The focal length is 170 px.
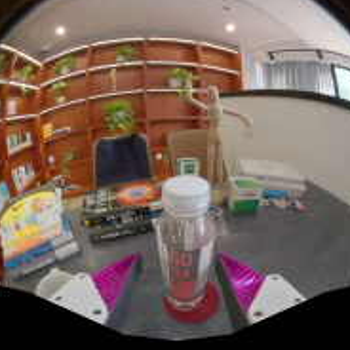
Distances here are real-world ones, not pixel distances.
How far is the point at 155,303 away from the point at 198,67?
2644 mm

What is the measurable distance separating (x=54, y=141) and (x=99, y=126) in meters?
0.835

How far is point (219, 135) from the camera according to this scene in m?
0.414

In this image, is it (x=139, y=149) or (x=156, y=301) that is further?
(x=139, y=149)

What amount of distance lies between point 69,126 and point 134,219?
7.513 feet

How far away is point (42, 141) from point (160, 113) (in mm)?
1839

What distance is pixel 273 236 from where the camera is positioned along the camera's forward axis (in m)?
0.315

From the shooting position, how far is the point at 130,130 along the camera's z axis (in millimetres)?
2269

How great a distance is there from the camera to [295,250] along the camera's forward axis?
261 mm

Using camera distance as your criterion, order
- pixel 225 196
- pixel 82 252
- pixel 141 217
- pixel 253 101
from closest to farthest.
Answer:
pixel 82 252
pixel 141 217
pixel 225 196
pixel 253 101

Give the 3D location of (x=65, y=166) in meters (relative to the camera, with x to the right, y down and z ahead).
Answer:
(-1.674, -0.168, 2.144)

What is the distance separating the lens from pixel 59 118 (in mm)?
1898

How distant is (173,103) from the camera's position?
235.2 cm

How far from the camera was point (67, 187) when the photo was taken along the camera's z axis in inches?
88.42

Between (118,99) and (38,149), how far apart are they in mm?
1441

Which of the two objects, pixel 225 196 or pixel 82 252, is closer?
pixel 82 252

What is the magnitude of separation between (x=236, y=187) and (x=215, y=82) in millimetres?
2573

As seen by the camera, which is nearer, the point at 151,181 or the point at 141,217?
the point at 141,217

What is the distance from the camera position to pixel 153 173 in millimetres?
989

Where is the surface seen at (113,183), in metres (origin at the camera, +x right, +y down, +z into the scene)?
(-0.366, 0.046, 0.937)

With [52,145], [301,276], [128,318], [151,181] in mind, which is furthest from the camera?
[52,145]

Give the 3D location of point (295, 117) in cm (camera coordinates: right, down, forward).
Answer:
(57.8, -29.8, 60.5)

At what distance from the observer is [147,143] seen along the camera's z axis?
0.964 meters
